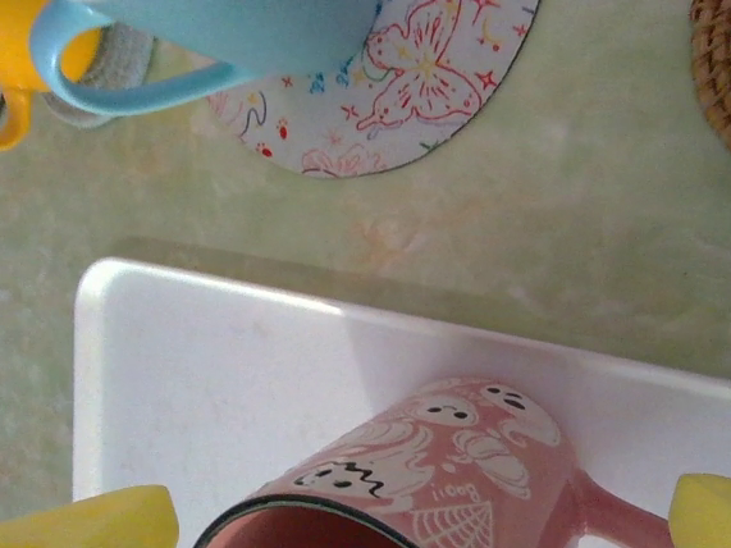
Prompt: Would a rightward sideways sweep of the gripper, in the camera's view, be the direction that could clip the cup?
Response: no

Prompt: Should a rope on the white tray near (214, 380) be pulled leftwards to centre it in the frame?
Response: no

